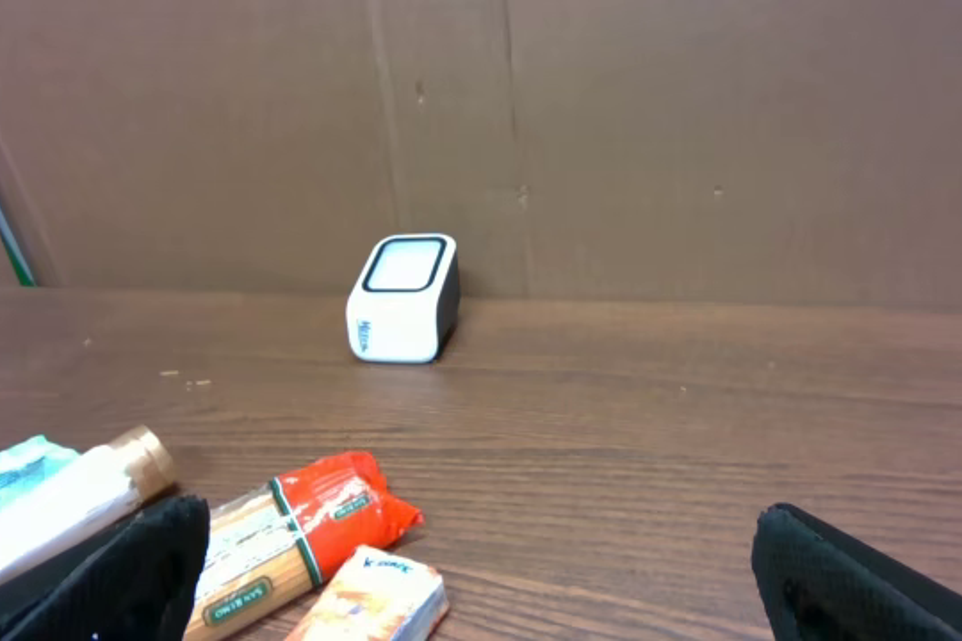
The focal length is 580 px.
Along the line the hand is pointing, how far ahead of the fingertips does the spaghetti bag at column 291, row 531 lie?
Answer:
164 millimeters
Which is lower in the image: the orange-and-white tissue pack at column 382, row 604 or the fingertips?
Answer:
the orange-and-white tissue pack at column 382, row 604
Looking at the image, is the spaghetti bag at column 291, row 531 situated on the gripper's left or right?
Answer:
left
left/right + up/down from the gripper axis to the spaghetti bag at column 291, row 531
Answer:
left 104 millimeters / down 165 millimeters
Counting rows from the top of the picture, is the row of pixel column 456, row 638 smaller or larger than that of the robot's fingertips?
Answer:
larger
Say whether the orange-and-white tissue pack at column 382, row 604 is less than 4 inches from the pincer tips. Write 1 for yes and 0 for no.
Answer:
0
